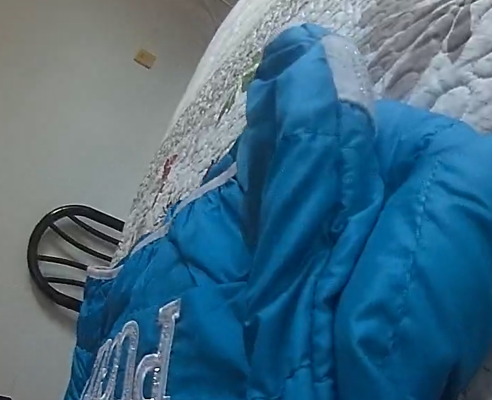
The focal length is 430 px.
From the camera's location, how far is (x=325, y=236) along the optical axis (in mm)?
94

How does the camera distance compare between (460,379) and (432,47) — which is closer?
(460,379)

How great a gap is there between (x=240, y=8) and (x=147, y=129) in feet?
2.464

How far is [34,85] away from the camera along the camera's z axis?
1.517m

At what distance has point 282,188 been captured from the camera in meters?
0.108

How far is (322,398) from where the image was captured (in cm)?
7.1

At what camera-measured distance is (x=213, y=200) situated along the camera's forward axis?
22.8 centimetres

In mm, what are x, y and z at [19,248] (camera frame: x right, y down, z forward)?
(-768, 125, 1275)

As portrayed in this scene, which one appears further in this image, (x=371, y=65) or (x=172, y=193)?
(x=172, y=193)

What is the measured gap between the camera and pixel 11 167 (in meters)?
1.361

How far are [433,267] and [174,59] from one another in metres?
2.025

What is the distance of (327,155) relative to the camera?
10.4 cm

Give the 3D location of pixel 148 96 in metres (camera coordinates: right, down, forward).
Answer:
(-0.435, -0.447, 1.794)

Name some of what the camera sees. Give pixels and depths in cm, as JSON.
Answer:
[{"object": "jacket", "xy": [358, 276], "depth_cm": 7.9}]

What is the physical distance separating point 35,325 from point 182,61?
132.3cm

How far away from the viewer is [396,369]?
64 mm

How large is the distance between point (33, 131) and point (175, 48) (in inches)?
32.07

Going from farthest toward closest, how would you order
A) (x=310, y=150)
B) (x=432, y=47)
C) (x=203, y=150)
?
(x=203, y=150), (x=432, y=47), (x=310, y=150)
